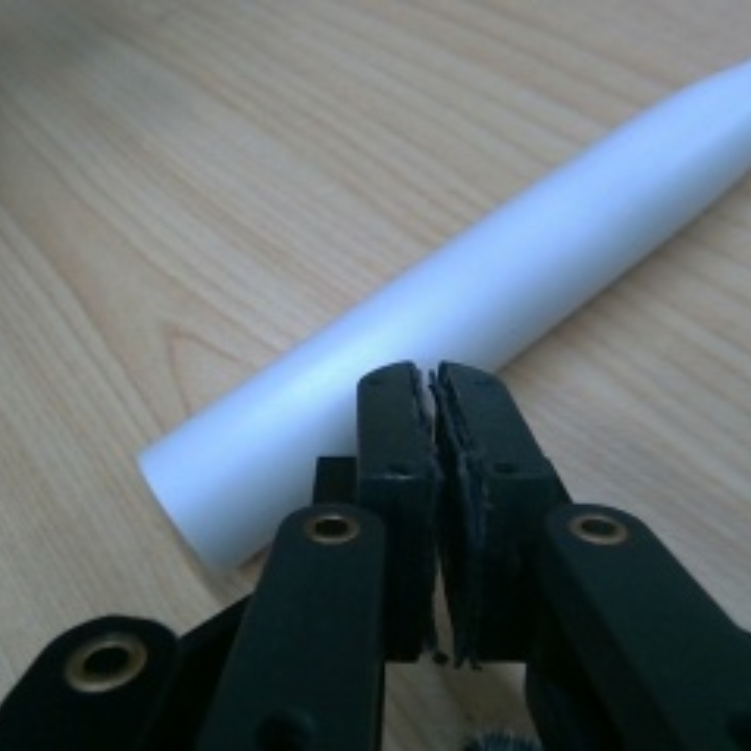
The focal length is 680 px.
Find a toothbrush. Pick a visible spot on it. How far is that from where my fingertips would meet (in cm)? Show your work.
Where the fingertips would meet: at (421, 427), depth: about 11.2 cm
Toothbrush: at (467, 308), depth: about 10.8 cm
Ahead = object depth - fingertip depth = 10.8 - 11.2 = -0.4 cm
Right of the fingertips: about 0.7 cm
Down from the fingertips: about -1.9 cm
Straight-line distance = sqrt(ahead^2 + right^2 + down^2) = sqrt((-0.4)^2 + 0.7^2 + (-1.9)^2) = 2.1 cm
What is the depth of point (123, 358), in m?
0.150
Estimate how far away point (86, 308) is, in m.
0.160
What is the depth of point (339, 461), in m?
0.090
